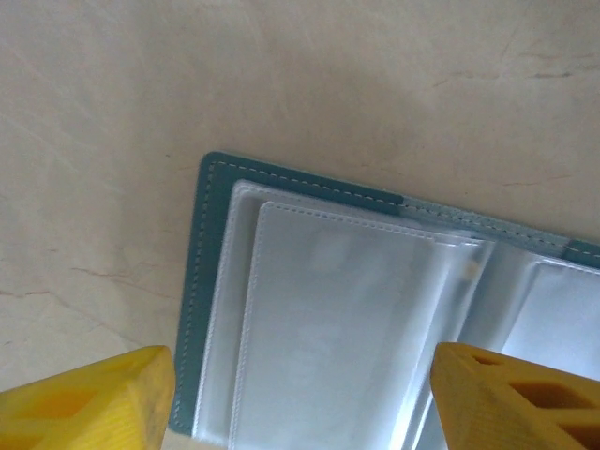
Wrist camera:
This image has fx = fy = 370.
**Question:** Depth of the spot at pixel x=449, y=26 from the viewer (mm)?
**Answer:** ~91 mm

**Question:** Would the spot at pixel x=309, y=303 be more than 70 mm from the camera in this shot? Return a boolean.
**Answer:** true

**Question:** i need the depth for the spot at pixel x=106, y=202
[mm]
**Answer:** ~121 mm

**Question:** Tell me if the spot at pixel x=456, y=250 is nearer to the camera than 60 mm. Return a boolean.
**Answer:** false

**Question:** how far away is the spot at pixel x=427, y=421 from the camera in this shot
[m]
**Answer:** ~0.113 m

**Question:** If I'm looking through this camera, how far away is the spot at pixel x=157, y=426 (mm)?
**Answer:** ~86 mm

